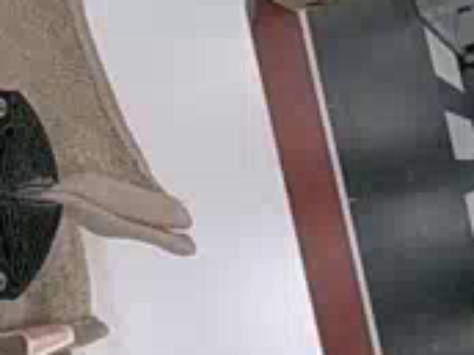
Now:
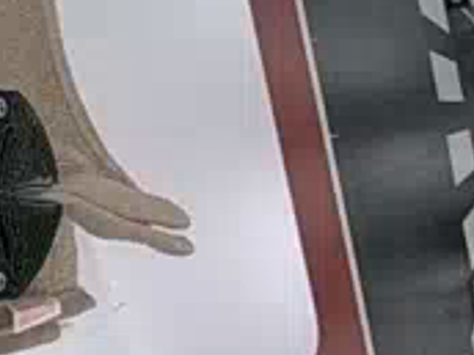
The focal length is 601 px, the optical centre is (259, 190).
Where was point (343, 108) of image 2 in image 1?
[361, 173]
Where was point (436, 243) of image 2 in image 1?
[458, 304]
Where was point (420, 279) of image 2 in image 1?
[442, 343]
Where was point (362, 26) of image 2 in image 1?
[376, 89]
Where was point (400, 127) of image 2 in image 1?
[418, 188]
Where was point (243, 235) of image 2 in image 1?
[261, 351]
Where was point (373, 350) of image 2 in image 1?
out of view
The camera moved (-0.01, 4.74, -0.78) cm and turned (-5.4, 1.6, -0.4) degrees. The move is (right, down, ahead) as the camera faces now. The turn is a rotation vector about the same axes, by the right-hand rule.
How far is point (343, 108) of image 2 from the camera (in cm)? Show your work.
Match in image 1: (361, 173)
Lens distortion: small
With the camera's turn undone = (361, 173) rotated by (5.4, -1.6, 0.4) degrees = (345, 117)
Shift in y = 117 - 108 = 9 px, too small to triangulate
Estimated depth ≈ 357.5 cm
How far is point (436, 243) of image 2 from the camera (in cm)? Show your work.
Match in image 1: (458, 304)
Lens distortion: small
With the camera's turn undone = (458, 304) rotated by (5.4, -1.6, 0.4) degrees = (436, 247)
Shift in y = 247 - 243 = 4 px, too small to triangulate
Estimated depth ≈ 515.6 cm
